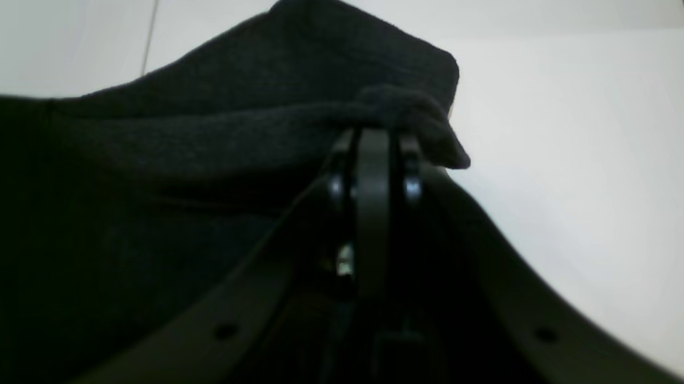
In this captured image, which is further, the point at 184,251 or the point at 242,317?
the point at 184,251

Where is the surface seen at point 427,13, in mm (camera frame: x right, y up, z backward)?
(49, 102, -219)

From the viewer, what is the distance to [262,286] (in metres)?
0.069

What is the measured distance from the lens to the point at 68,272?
7.21 inches

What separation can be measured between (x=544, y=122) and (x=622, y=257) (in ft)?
0.250

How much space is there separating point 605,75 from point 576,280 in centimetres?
11.3

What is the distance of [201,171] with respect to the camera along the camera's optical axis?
0.172 metres

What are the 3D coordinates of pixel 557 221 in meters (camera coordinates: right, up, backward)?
(0.104, -0.014, -0.179)

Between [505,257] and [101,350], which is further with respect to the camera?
[101,350]

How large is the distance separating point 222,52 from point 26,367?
158 millimetres

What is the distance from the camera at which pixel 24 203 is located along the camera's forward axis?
0.633 ft

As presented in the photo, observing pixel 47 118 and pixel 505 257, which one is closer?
pixel 505 257

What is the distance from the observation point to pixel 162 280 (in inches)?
6.84

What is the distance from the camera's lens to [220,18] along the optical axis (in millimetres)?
231

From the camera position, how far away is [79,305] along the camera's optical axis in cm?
17.9

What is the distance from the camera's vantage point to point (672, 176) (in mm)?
179

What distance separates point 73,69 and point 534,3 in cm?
26.0

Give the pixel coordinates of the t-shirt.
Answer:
(326, 73)
